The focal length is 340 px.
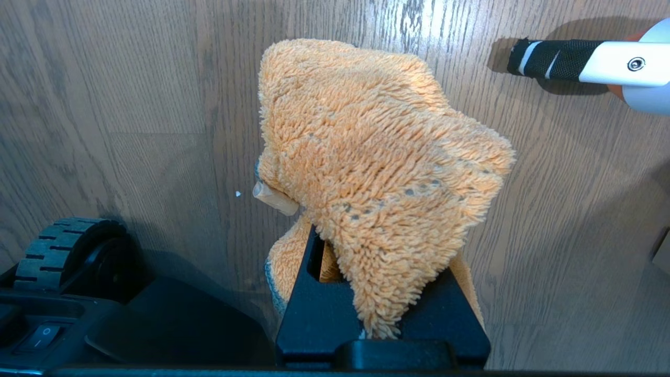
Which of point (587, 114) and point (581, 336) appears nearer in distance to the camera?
point (587, 114)

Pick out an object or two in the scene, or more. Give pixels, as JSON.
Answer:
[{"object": "cloth", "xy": [377, 173]}]

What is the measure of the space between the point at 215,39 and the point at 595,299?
63.7 centimetres

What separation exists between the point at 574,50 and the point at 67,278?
559 millimetres

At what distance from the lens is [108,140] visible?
0.433 m

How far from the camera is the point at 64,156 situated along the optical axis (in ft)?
1.461

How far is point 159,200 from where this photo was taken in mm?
468

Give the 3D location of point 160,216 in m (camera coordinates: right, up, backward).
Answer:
(-0.250, -0.039, -0.479)

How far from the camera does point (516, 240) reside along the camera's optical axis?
469 mm

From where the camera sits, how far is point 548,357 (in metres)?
0.565

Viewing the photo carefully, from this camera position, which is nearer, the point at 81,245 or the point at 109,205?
the point at 81,245

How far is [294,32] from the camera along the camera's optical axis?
0.368 meters

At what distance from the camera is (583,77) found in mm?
273

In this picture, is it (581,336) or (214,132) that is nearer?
(214,132)

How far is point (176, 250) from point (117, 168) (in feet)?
0.462

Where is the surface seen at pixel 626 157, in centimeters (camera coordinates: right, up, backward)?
(35.5, 3.9, -40.8)

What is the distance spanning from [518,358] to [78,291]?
0.661m

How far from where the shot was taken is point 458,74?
1.237 ft
